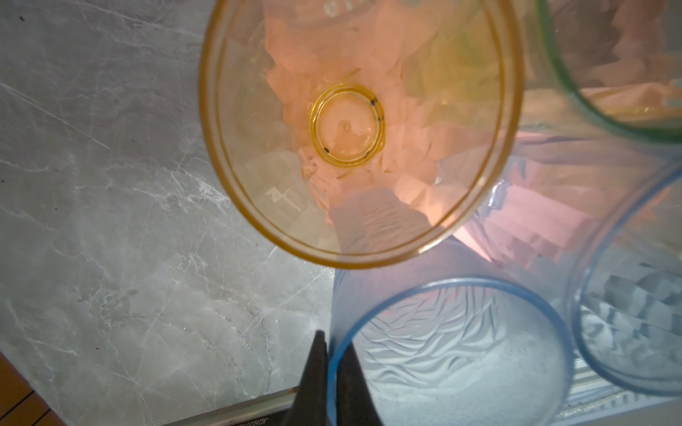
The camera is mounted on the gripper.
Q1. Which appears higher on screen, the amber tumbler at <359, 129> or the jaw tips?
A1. The amber tumbler at <359, 129>.

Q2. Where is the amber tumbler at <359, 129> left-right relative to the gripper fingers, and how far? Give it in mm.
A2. Right by 21 mm.

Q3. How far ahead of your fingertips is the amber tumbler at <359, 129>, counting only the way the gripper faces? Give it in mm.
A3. ~140 mm.

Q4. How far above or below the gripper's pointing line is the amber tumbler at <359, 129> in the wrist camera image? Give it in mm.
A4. Up by 54 mm.

